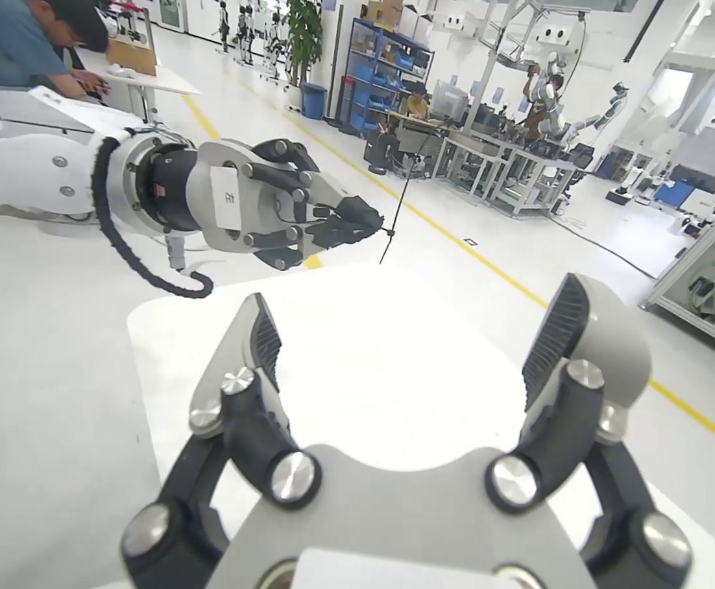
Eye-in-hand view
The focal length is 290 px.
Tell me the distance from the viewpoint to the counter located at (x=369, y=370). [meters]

I'd estimate 0.55 meters.

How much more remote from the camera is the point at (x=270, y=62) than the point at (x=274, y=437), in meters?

That's about 5.69 meters.

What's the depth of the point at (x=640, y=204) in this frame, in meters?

It's 4.85 meters away.

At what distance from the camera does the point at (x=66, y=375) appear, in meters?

Roughly 1.17 meters.

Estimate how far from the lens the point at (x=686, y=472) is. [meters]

Its depth is about 1.22 meters.

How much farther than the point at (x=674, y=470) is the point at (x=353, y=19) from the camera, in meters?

Depth difference is 2.82 meters.

